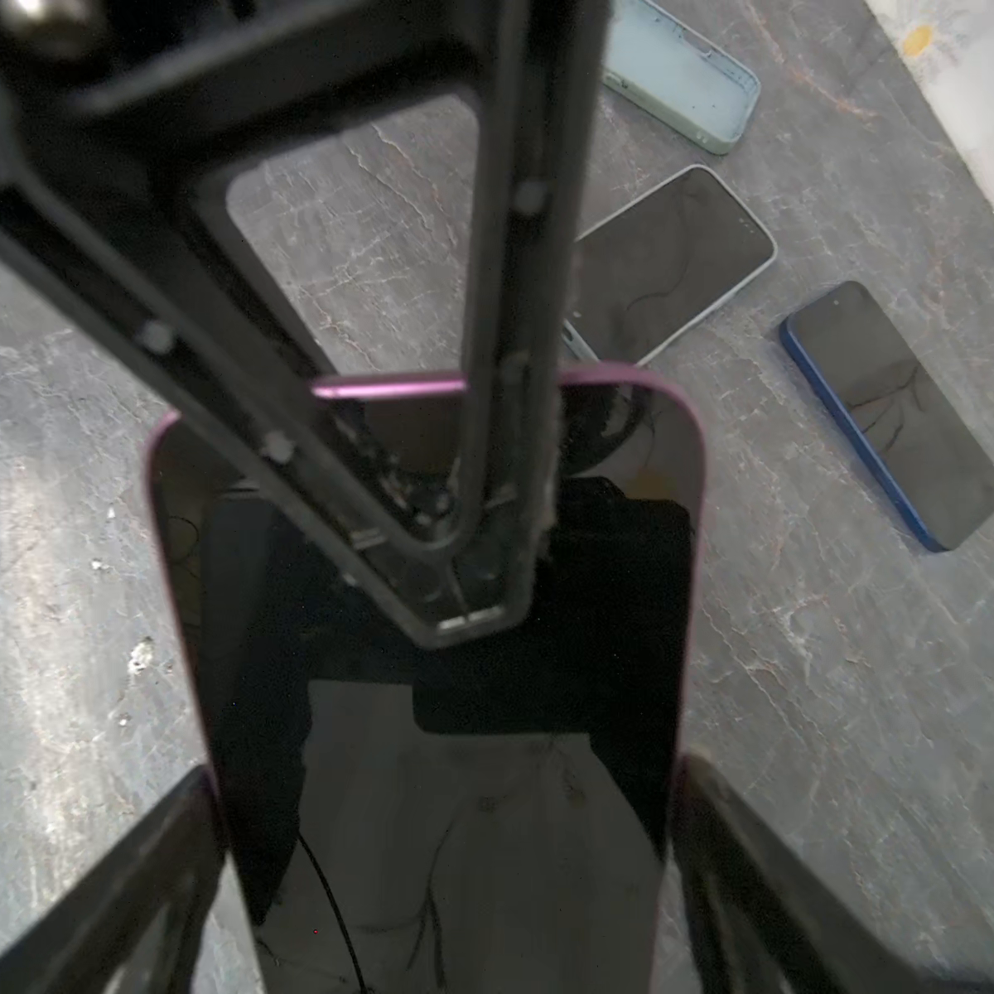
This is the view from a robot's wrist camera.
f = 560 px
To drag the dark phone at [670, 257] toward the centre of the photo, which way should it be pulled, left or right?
left
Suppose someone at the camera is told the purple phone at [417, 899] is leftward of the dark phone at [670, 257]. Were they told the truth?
yes
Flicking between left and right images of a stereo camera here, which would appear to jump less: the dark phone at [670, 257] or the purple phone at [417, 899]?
the dark phone
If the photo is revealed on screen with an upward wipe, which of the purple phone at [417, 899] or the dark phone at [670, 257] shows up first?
the purple phone
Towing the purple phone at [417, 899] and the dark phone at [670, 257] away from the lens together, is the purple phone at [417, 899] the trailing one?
yes
